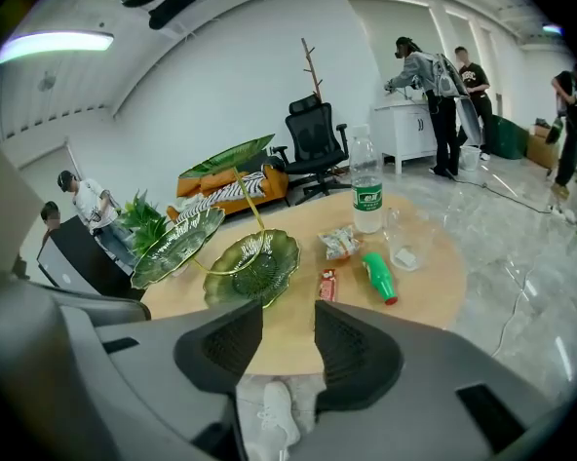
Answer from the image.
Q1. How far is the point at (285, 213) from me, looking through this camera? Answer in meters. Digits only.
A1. 0.5

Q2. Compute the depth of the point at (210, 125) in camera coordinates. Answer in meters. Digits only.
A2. 1.6

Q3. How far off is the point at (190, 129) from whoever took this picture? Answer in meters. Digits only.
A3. 1.6

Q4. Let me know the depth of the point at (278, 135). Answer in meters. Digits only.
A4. 1.7

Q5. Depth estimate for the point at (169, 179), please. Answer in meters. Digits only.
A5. 2.1

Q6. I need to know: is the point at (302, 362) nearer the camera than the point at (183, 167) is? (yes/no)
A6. Yes

